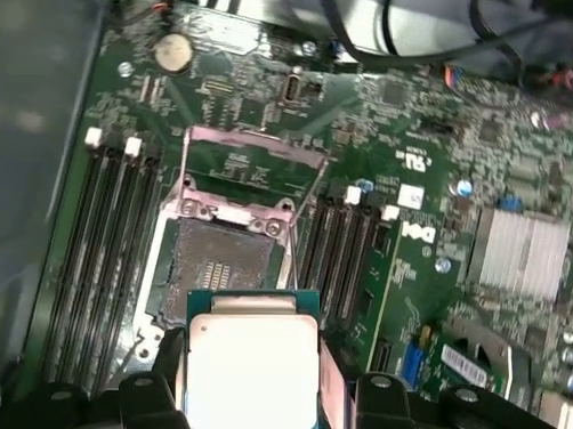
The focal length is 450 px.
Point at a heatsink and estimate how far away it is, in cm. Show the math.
Position in the image: (524, 251)
Opposite edges: (516, 293), (533, 214)
Span in pixels = sqrt((533 - 516)^2 + (293 - 214)^2) = 81 px
Physical span ≈ 4.3 cm
Distance from the camera = focal length * physical span / span in pixels = 450 * 4.3 / 81 = 23.9 cm
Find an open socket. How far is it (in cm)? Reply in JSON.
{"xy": [223, 264], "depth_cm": 24.3}
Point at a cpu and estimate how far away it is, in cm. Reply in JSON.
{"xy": [251, 362], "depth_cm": 14.4}
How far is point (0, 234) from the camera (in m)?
0.183
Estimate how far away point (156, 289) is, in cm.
24.3
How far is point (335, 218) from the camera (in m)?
0.244
